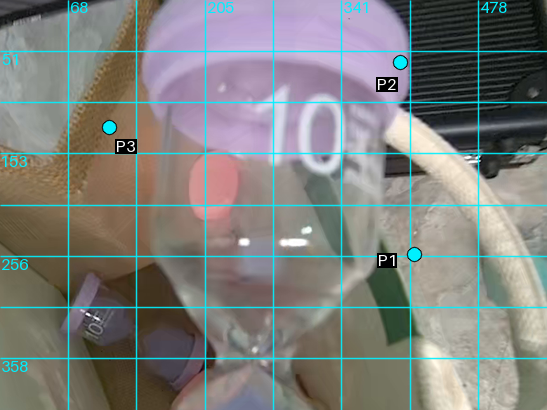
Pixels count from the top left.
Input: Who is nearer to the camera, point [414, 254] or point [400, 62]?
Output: point [400, 62]
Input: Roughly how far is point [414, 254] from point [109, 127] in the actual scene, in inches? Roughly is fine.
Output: 11in
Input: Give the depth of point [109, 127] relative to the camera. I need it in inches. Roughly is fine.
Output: 8in
